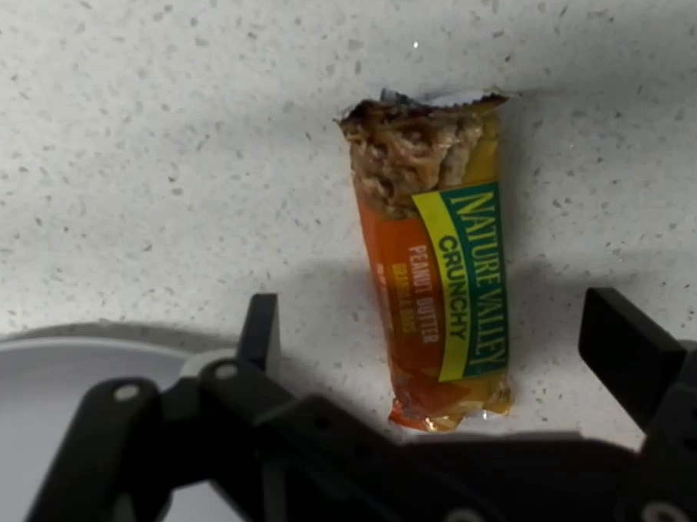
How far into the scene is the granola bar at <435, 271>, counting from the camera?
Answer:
17.2 cm
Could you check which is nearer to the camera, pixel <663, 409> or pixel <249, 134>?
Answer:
pixel <663, 409>
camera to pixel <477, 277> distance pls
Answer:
17.3 cm
